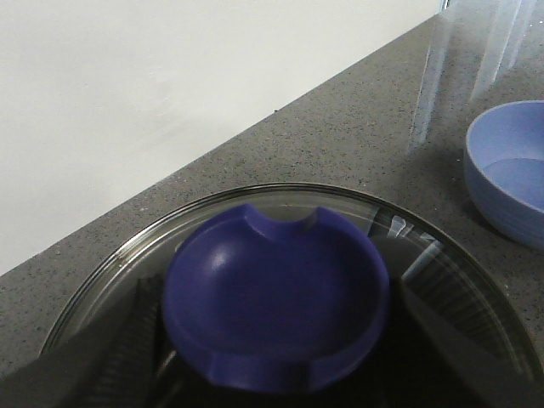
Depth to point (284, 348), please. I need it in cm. 10.8 cm
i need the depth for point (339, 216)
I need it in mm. 131 mm
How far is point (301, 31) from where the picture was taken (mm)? 475 mm
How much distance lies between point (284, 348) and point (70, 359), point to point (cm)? 5.4 cm
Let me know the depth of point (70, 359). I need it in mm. 71 mm
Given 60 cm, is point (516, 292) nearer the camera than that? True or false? true
